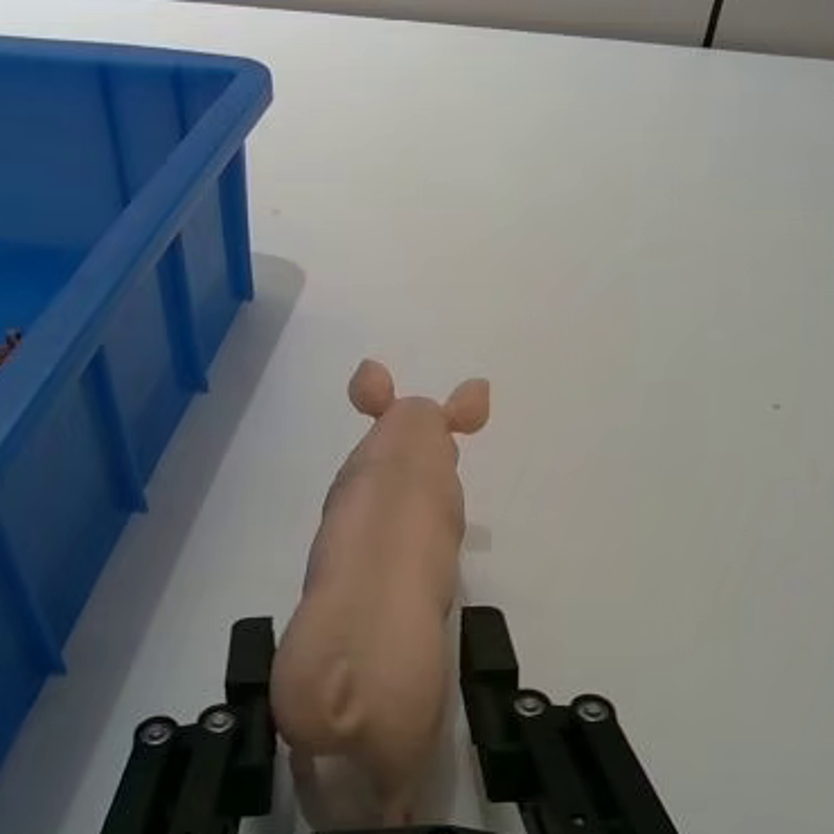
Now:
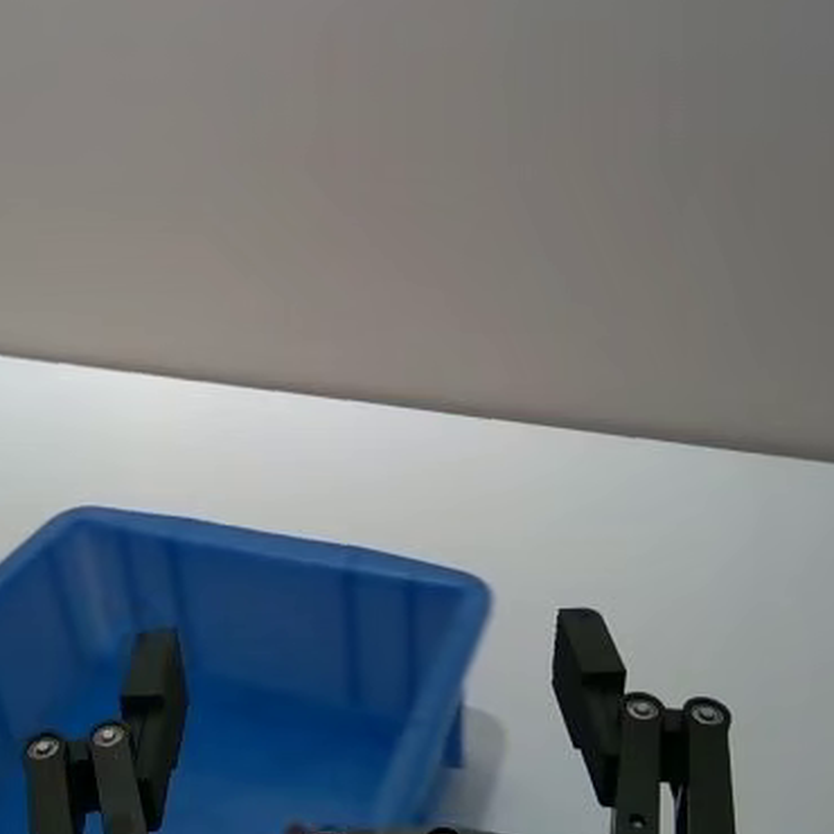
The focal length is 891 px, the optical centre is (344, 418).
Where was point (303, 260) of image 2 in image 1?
out of view
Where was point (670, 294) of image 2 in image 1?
out of view
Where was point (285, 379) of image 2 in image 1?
out of view
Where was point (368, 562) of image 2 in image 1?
[126, 54]
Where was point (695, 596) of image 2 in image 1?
[516, 156]
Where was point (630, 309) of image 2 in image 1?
out of view
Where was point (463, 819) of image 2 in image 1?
[250, 345]
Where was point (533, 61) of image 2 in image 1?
out of view
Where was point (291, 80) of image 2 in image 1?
out of view
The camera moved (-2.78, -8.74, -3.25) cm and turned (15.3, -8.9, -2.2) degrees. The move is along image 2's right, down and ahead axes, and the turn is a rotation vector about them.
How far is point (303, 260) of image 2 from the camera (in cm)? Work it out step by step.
Match in image 1: out of view, so can't triangulate
Depth ≈ 57.3 cm
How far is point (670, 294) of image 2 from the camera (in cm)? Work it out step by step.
Match in image 1: out of view, so can't triangulate
Depth ≈ 49.9 cm
